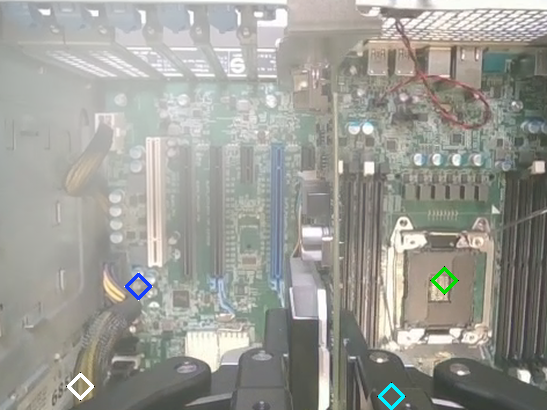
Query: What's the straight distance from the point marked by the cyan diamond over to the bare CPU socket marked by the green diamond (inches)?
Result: 9.9 in
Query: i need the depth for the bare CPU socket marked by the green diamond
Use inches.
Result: 12.7 in
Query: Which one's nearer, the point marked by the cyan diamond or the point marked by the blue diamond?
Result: The point marked by the cyan diamond
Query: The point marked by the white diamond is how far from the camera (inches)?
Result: 9.3 in
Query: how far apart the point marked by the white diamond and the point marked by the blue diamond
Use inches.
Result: 3.2 in
